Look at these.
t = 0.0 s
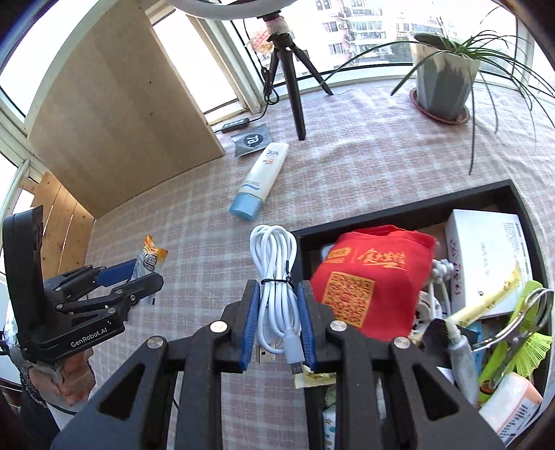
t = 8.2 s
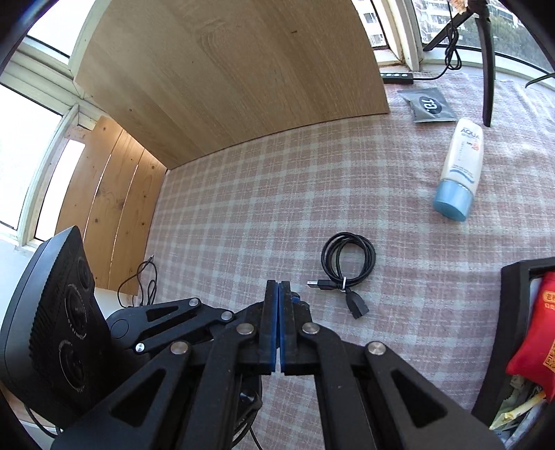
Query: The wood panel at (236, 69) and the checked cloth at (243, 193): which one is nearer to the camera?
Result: The wood panel is closest.
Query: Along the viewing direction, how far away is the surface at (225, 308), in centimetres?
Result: The surface at (225, 308) sits about 28.9 cm away.
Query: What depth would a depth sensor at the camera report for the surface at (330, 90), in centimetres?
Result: The depth is 23.3 cm.
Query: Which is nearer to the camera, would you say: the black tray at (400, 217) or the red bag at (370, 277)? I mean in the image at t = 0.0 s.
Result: Closer: the red bag
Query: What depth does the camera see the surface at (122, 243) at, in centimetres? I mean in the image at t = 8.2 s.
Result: Roughly 42.1 cm.
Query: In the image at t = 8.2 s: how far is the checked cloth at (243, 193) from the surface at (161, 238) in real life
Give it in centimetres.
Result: Around 24.7 cm, point to point.
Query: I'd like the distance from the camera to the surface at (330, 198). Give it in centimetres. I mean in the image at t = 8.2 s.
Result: Looks like 25.1 cm.
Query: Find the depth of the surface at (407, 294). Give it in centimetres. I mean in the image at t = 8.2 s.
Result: It's roughly 17.6 cm from the lens.
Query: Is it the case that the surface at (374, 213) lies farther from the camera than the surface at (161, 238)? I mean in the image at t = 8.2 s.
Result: No.
